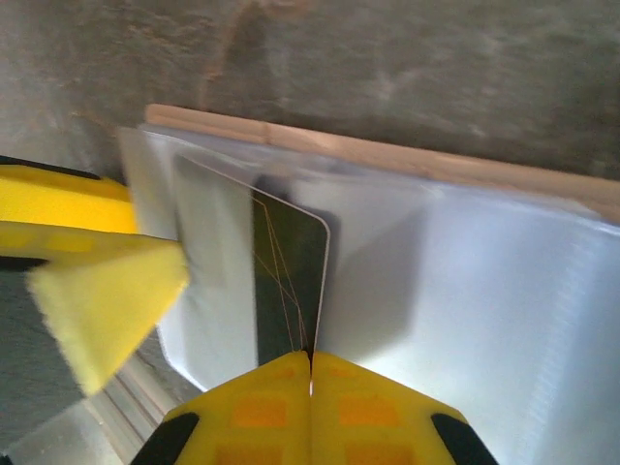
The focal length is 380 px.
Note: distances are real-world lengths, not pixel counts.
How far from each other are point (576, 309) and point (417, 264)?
0.089 feet

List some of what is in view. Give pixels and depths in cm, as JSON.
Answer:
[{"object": "sleeves", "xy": [455, 291], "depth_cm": 7.2}, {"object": "dark credit card", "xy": [289, 281], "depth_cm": 9.1}]

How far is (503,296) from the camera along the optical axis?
6.8 centimetres

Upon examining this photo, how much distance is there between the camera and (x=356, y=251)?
0.081 meters

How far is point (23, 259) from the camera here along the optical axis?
7.8cm

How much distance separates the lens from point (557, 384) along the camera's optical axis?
2.64 inches

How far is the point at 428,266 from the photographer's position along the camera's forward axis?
74 millimetres

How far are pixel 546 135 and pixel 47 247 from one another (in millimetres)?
106

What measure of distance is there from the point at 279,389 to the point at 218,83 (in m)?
0.083

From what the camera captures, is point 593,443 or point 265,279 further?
point 265,279

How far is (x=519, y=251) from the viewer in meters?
0.065

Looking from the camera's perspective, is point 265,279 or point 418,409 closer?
point 418,409

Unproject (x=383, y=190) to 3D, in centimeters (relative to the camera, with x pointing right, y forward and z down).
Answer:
(1.4, 7.6, -0.8)

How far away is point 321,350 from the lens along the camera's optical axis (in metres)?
0.095

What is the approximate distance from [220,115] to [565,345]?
0.099m

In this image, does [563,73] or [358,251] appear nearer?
[563,73]

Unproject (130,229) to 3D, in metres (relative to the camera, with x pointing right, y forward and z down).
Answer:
(-0.066, 0.136, 0.000)

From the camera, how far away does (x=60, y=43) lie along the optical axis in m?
0.159
